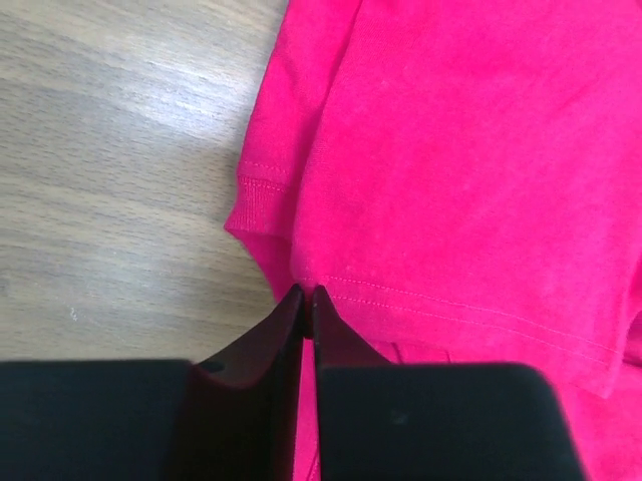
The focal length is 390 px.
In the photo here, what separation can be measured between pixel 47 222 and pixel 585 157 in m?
0.216

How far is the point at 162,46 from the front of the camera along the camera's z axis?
0.136 m

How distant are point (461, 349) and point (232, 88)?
0.144 m

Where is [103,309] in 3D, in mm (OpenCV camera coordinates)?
(-87, 25, 153)

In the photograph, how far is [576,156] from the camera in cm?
16.5

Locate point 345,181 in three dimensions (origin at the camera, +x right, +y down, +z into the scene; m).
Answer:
(0.008, -0.025, 0.152)

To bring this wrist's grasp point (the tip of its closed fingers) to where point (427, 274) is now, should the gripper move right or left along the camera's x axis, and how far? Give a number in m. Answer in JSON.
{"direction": "right", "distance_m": 0.050}

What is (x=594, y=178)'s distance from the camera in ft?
0.552

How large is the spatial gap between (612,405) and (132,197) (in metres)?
0.247

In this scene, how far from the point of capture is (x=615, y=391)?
19.7cm

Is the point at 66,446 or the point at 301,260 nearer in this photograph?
the point at 66,446

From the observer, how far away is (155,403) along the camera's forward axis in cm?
3.2

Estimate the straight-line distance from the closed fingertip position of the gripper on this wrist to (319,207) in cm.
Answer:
3.1

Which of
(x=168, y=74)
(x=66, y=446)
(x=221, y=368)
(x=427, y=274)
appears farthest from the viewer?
(x=427, y=274)

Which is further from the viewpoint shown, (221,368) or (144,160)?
(144,160)

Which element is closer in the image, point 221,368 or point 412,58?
point 221,368

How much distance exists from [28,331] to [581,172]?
0.234 m

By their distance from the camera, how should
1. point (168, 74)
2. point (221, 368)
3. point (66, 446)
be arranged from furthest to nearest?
1. point (168, 74)
2. point (221, 368)
3. point (66, 446)

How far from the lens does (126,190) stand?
0.475 feet

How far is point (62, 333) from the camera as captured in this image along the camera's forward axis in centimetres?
15.2

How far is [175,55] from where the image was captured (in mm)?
137

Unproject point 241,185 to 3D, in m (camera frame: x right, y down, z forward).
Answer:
(-0.031, -0.022, 0.146)

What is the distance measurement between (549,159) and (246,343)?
0.147m

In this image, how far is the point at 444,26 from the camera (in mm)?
144

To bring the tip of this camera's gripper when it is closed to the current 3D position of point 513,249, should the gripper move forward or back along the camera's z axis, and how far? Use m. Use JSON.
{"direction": "forward", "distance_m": 0.020}

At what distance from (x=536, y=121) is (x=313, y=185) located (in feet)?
0.313

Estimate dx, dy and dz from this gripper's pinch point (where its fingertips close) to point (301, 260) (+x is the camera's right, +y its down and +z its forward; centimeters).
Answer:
(-0.3, -1.1, 0.5)
